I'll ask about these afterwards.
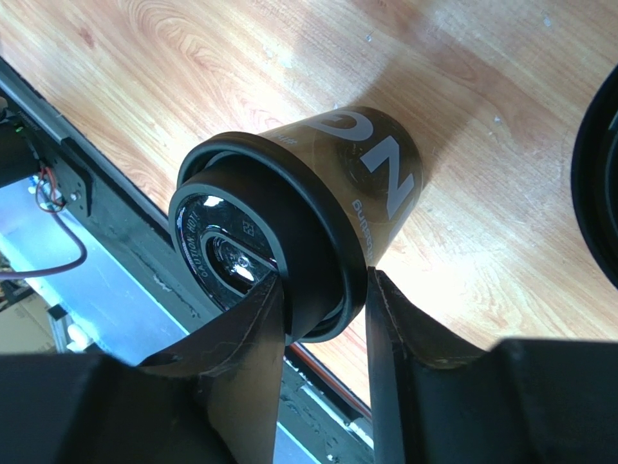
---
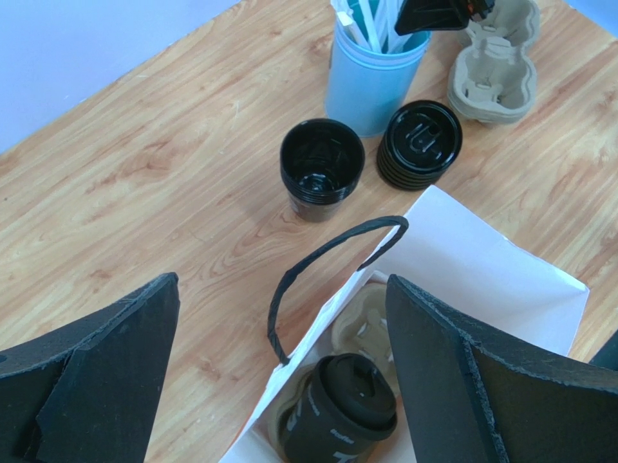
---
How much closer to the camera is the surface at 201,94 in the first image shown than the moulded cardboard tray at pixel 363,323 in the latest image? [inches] 8.4 inches
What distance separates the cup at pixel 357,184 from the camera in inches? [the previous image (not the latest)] 5.9 inches
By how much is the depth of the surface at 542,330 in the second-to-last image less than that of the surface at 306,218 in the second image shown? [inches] 12.2 inches
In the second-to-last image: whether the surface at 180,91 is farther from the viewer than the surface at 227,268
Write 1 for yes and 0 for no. 1
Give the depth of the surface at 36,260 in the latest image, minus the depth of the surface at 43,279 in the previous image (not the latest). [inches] -12.1 inches
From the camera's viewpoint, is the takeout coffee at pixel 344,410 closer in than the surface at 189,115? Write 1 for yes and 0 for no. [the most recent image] 1
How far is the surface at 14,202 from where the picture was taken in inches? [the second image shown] 20.9 inches
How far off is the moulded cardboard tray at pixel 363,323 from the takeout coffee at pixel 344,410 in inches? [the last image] 5.9 inches
